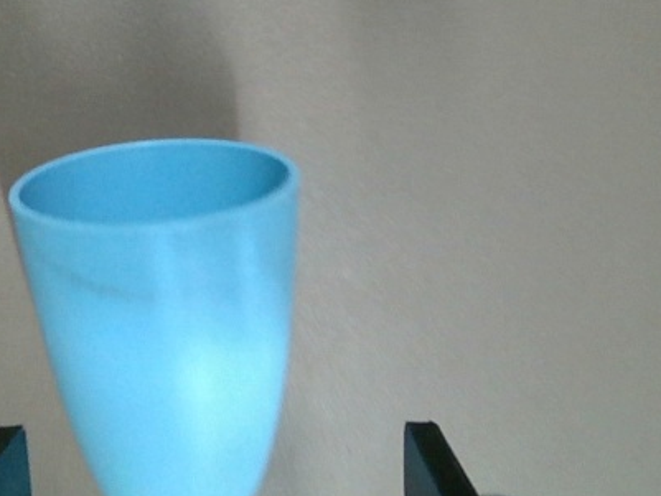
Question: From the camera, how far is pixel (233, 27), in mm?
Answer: 207

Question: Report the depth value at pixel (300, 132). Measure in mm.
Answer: 225

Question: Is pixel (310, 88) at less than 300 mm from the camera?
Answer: yes

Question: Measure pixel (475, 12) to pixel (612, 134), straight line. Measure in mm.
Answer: 78

